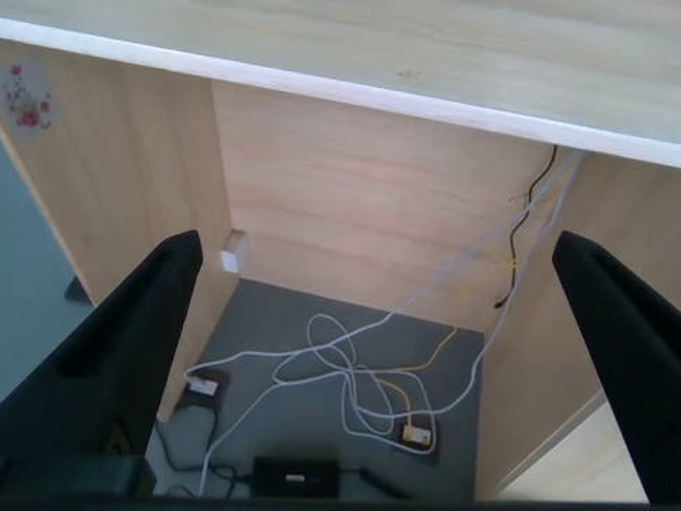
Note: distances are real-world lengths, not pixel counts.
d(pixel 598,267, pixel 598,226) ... 0.722 m
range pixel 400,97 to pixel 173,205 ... 0.650 m
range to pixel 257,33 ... 0.375 m
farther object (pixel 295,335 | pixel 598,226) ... pixel 295,335
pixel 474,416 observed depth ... 1.152 m
